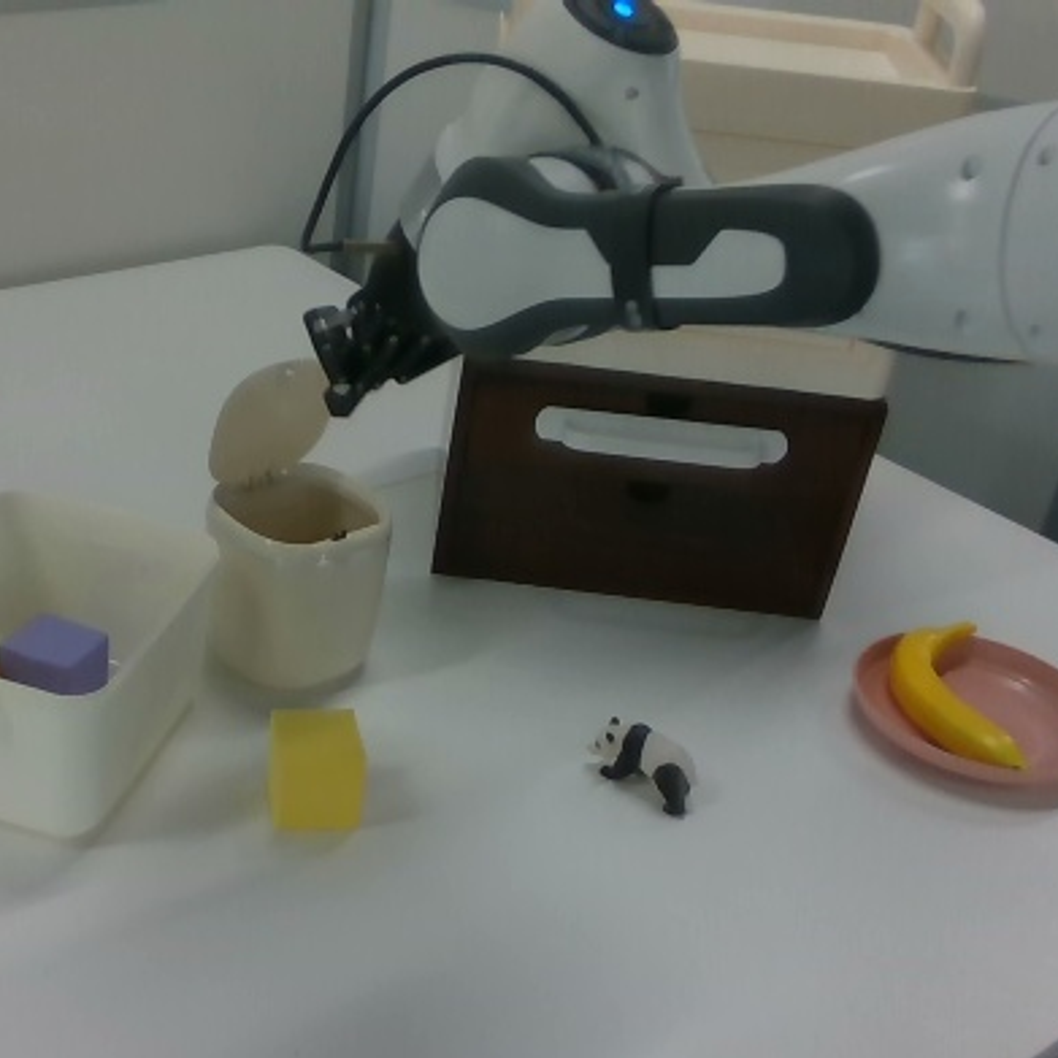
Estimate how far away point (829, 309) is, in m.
0.720
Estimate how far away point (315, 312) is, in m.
1.059
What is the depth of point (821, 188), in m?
0.712
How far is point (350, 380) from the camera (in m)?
1.112
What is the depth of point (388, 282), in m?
1.023
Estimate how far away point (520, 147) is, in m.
0.904
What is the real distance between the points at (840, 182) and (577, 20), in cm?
21.3
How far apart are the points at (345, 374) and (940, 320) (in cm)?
46.7
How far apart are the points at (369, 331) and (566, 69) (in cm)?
24.2
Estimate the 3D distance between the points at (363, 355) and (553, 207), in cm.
30.7
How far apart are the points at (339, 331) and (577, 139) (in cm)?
22.7
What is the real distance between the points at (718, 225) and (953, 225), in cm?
10.0
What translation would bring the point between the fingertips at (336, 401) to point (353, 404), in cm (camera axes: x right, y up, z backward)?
1.1, -0.4, 1.4
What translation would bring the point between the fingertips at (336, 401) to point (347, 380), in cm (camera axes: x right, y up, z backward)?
0.7, 0.9, 3.8
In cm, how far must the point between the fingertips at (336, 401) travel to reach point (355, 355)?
4.9
